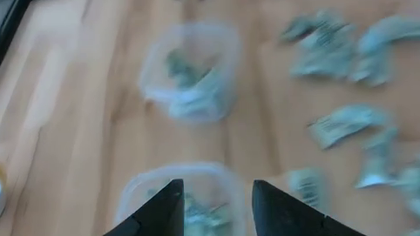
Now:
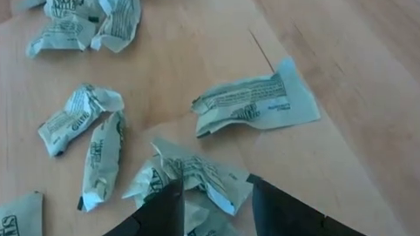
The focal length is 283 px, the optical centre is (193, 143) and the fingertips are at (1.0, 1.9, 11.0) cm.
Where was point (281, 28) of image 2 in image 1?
out of view
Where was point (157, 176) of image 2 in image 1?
out of view
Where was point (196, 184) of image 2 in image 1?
out of view
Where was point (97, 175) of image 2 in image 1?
[382, 166]
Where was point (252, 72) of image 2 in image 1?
out of view
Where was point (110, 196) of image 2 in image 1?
[388, 181]
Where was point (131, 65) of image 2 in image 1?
[387, 95]
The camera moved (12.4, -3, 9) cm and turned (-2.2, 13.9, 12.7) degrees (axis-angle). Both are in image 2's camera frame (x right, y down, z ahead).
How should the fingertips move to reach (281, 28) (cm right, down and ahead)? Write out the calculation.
Same point in image 1: out of view, so can't triangulate
Depth: about 16.0 cm
Right of the camera = (x - centre x) * depth / focal length = (281 - 193) * 16.0 / 283 = 5.0 cm
Down from the camera = (y - centre y) * depth / focal length = (28 - 143) * 16.0 / 283 = -6.5 cm
From the fingertips = (right, down, depth) - fingertips = (5.0, -6.5, 16.0) - (1.0, 1.9, 11.0) = (4.0, -8.4, 5.0) cm
Is that point where the fingertips would close? no
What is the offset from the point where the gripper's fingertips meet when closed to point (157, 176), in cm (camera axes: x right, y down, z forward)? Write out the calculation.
Same point in image 1: out of view, so can't triangulate
Depth: about 12.8 cm
Right of the camera = (x - centre x) * depth / focal length = (157 - 193) * 12.8 / 283 = -1.6 cm
Down from the camera = (y - centre y) * depth / focal length = (176 - 143) * 12.8 / 283 = 1.5 cm
From the fingertips = (right, down, depth) - fingertips = (-1.6, 1.5, 12.8) - (1.0, 1.9, 11.0) = (-2.6, -0.4, 1.8) cm
Is that point where the fingertips would close? no
